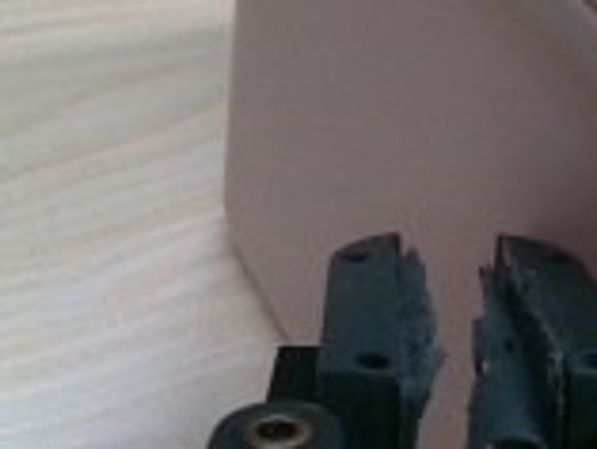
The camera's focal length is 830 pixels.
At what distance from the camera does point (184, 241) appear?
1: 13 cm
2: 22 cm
2
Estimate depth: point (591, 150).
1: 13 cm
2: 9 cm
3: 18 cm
2
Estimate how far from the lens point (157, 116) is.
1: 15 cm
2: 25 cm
2
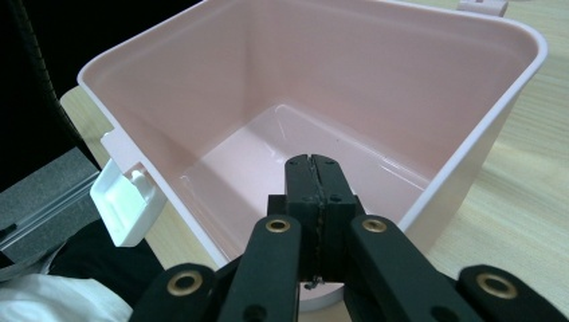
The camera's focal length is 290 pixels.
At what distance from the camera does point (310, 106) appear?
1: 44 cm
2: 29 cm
2
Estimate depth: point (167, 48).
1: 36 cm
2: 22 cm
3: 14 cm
2
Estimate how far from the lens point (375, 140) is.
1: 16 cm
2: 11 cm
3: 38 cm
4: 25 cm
4
